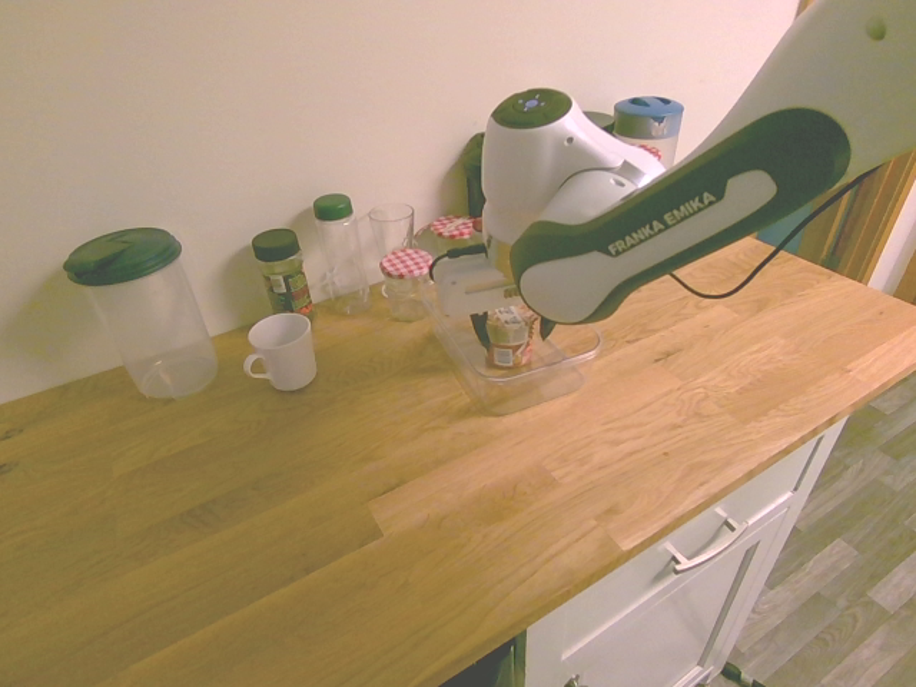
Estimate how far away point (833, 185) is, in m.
0.332
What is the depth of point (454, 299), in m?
0.648
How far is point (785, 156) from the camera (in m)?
0.317
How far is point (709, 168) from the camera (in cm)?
34.1
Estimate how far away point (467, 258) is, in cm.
61.9
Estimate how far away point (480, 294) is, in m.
0.650
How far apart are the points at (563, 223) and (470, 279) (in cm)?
19.8
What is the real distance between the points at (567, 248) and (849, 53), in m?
0.196
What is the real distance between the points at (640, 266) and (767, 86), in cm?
13.2
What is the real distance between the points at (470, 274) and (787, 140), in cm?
35.2
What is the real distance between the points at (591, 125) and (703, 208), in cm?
17.1
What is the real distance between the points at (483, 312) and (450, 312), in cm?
4.7
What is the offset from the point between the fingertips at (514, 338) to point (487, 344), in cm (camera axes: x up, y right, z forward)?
-0.8, -3.8, -2.1
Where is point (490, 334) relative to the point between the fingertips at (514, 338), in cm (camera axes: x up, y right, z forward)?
0.5, -3.5, -3.8
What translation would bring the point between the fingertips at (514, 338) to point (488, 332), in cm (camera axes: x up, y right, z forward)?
0.7, -3.7, -4.2
